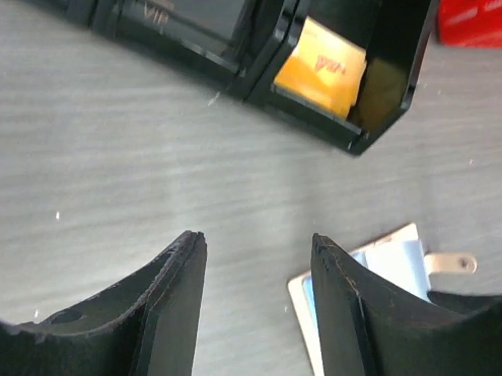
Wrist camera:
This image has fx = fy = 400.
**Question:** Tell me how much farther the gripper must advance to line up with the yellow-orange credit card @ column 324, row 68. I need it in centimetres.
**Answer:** 23.7

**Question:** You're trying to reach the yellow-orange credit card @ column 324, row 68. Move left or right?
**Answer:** right

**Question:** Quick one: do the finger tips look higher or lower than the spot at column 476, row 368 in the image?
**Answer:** higher

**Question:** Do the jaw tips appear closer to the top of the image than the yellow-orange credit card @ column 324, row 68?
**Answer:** no

